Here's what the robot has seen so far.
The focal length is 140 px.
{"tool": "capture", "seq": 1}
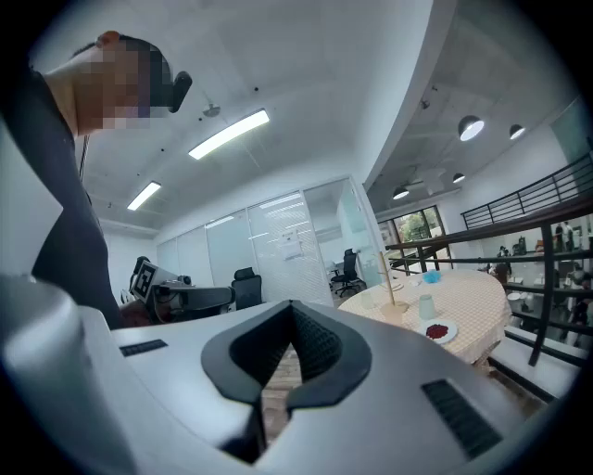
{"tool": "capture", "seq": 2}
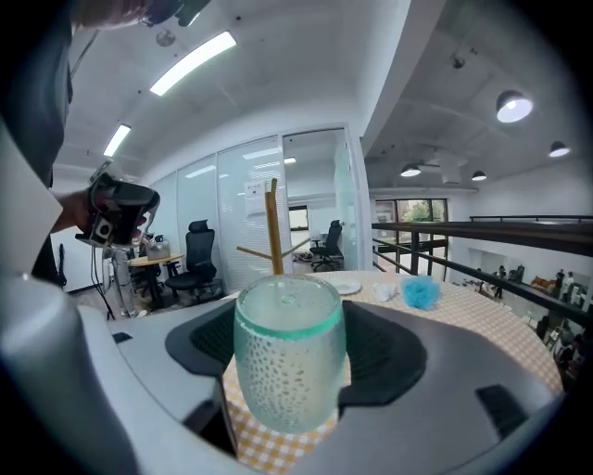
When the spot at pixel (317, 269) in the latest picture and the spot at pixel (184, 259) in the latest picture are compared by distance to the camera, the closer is the spot at pixel (184, 259) in the latest picture.
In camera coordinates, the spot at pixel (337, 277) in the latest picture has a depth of 0.7 metres.
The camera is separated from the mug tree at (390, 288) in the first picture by 0.6 metres.
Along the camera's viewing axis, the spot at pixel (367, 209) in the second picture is 1.6 metres out.
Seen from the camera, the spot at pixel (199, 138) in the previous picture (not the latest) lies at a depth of 2.1 metres.
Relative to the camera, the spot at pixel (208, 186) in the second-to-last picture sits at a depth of 3.0 metres.
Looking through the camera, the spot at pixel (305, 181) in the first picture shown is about 2.5 metres away.
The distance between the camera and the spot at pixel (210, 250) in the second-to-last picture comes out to 2.7 metres.
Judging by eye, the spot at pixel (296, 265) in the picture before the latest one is 2.3 metres from the camera.
